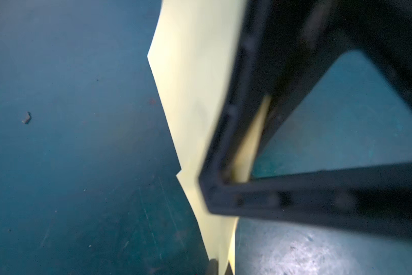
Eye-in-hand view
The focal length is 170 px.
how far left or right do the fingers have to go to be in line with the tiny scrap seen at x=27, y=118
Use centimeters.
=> 15.6 cm to the left
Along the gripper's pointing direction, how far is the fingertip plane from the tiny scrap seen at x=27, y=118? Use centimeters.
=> approx. 7.9 cm
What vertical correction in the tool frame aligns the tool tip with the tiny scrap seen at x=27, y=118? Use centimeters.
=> 5.1 cm up
